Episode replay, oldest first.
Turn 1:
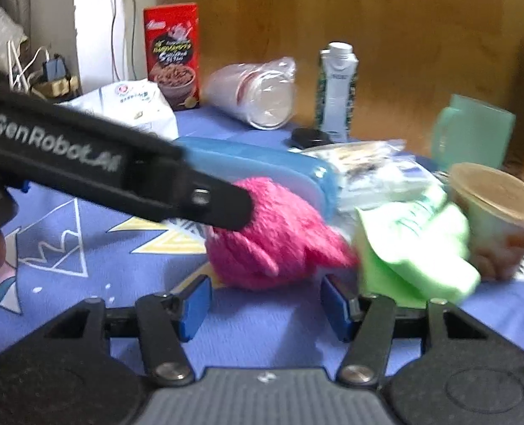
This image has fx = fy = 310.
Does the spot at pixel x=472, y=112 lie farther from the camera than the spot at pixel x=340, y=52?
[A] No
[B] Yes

[A] No

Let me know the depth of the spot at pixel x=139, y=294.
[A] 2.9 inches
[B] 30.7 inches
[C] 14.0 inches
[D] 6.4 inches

[D] 6.4 inches

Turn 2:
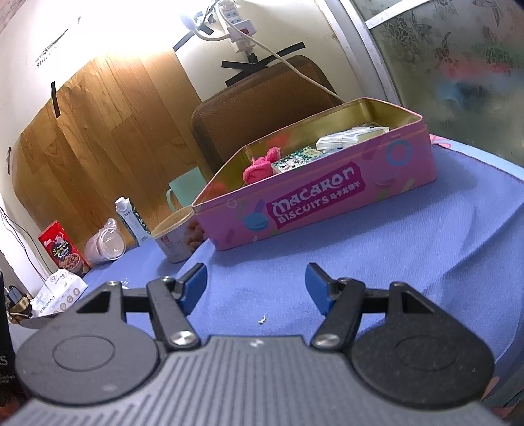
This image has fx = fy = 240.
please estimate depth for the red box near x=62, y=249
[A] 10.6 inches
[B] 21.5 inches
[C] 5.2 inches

[B] 21.5 inches

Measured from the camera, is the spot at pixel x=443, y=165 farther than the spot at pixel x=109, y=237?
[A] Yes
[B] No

[B] No

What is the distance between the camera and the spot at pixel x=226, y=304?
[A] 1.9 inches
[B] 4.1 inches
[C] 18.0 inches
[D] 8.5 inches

[D] 8.5 inches

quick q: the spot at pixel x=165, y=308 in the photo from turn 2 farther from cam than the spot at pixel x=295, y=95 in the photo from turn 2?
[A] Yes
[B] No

[B] No

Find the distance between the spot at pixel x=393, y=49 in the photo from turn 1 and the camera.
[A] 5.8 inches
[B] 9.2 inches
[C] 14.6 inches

[C] 14.6 inches

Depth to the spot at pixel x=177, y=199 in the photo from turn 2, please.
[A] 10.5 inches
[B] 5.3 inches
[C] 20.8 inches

[C] 20.8 inches

